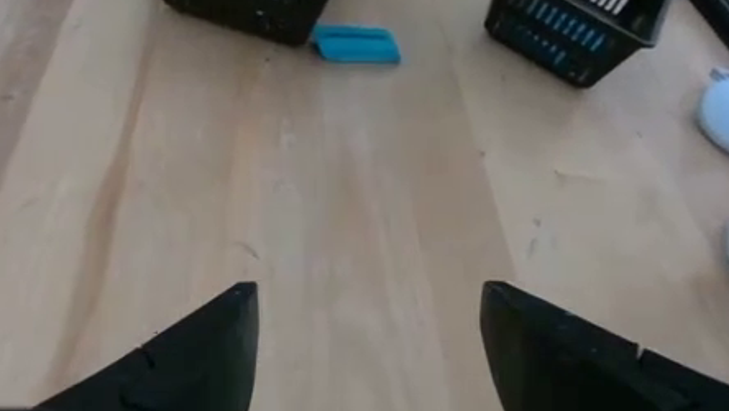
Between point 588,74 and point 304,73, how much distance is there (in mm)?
200

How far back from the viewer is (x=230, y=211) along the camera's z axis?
235 millimetres

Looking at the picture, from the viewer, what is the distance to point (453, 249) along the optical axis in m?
0.265

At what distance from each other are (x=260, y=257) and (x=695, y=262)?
0.250 metres

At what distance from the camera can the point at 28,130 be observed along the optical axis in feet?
0.738

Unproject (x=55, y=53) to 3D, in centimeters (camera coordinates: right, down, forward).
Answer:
(-15.7, -7.7, 25.6)

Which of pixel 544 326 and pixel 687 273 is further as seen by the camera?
pixel 687 273

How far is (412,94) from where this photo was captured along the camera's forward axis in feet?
1.083

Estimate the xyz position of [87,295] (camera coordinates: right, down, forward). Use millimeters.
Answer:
(-105, 34, 192)

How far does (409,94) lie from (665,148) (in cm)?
18.8

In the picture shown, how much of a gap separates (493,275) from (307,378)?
10.8 cm

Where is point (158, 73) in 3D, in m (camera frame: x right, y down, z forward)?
(-0.109, -0.070, 0.271)

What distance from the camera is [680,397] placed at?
64mm

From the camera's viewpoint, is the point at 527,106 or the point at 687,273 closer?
the point at 687,273

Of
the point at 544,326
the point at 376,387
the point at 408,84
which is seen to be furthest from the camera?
the point at 408,84

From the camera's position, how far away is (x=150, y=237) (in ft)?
0.703

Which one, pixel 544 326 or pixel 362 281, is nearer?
pixel 544 326

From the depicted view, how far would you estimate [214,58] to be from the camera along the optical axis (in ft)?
0.959

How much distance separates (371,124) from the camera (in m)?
0.301

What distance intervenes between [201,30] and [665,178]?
307mm

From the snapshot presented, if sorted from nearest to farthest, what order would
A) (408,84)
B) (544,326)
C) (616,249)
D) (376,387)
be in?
(544,326) → (376,387) → (616,249) → (408,84)

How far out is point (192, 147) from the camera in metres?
0.250

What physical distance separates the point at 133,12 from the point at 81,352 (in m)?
0.202
